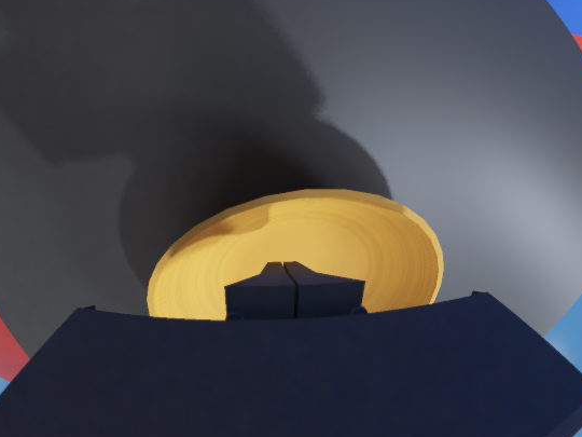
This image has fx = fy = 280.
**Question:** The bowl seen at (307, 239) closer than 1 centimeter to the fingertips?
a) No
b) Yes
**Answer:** a

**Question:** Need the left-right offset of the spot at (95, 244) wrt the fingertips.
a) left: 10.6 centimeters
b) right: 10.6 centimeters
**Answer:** a

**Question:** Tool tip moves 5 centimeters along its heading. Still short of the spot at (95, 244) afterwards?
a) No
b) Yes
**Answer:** a

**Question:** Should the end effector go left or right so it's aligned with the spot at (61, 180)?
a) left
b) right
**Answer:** a

